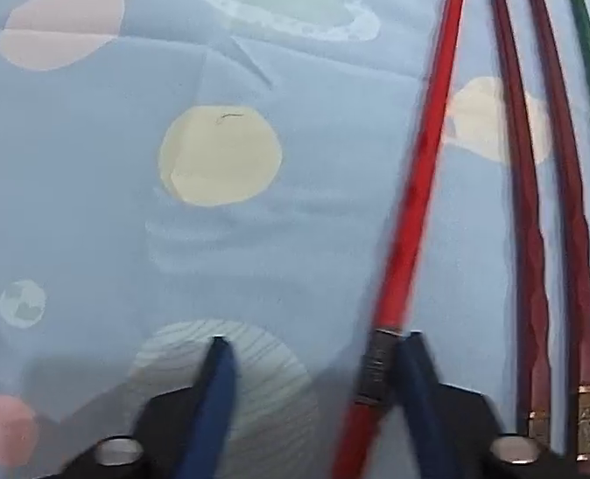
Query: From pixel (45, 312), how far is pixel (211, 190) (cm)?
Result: 5.7
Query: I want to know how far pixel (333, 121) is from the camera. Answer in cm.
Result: 15.6
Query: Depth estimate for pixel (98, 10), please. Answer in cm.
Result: 17.3
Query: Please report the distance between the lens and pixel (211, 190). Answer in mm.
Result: 147
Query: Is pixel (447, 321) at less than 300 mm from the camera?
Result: yes
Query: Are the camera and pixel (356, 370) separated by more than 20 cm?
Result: no
